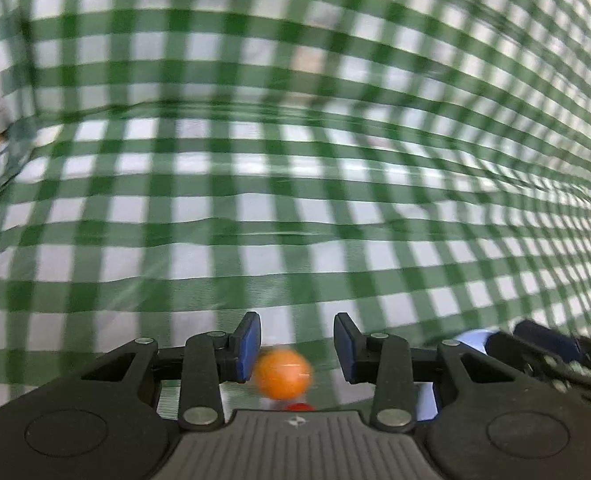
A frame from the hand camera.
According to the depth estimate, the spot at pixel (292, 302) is 0.27 m from the camera.
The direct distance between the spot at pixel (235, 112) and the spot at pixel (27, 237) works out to 0.27 m.
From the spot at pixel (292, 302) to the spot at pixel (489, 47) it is 0.45 m.
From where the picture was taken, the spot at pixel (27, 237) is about 0.22 m away.
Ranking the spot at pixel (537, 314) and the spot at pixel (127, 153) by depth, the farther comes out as the spot at pixel (537, 314).
